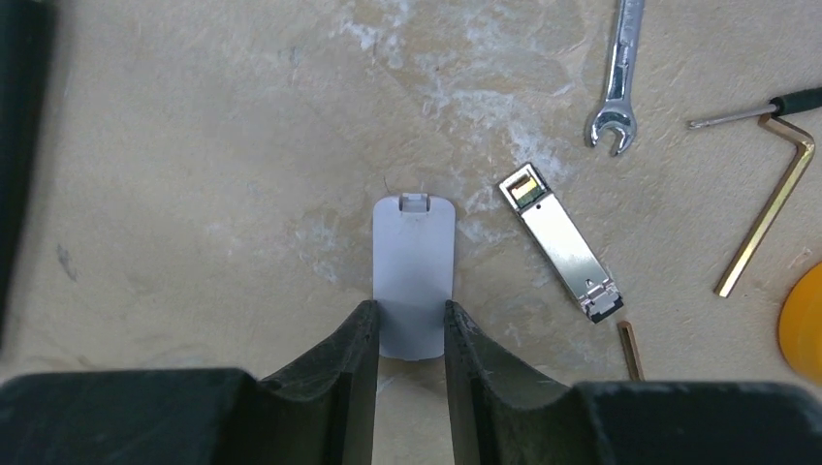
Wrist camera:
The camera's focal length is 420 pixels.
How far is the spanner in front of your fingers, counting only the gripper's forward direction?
Around 3.8 cm to go.
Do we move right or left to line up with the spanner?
I'd say right.
